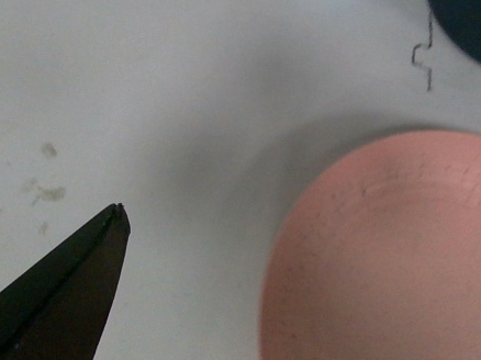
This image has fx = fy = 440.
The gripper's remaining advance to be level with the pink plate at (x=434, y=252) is 4.6 in.
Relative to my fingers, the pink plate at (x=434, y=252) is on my right.
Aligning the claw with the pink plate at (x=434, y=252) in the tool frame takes 4.0 in right and 5.6 in down.
